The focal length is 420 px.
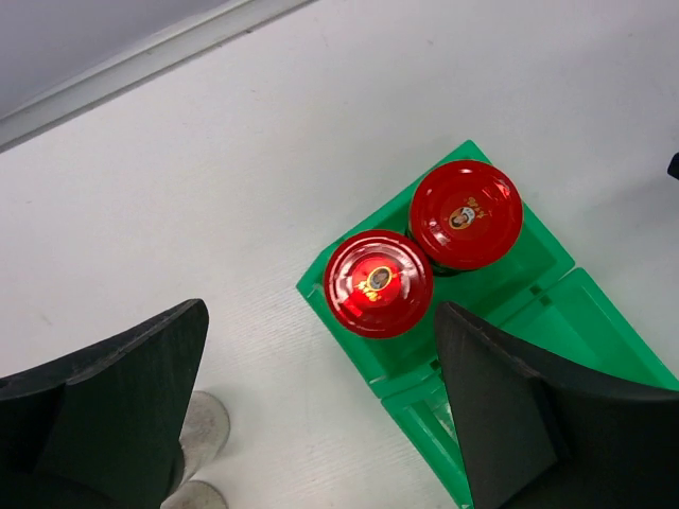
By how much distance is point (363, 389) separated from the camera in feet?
1.233

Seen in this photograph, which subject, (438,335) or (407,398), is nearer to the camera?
(438,335)

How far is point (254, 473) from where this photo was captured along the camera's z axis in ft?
1.252

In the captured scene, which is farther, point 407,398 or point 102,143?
point 102,143

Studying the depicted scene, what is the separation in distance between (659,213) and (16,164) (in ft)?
2.089

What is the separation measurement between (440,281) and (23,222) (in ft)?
1.427

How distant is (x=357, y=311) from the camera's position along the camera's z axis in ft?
0.808

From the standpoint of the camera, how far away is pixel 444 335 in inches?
5.37

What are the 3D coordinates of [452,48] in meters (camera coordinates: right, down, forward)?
(0.112, -0.204, 0.393)

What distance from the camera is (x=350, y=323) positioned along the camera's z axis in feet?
0.811

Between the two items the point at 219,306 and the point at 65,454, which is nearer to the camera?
the point at 65,454

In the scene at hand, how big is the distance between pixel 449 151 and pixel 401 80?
84 millimetres

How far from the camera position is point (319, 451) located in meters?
0.376

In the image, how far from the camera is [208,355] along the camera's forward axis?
1.301 ft

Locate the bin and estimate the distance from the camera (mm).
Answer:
[594, 318], 302 mm

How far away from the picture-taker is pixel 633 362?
0.944ft

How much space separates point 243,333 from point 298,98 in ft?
0.774

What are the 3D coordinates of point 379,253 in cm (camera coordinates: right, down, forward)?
(2.6, -0.4, 24.8)
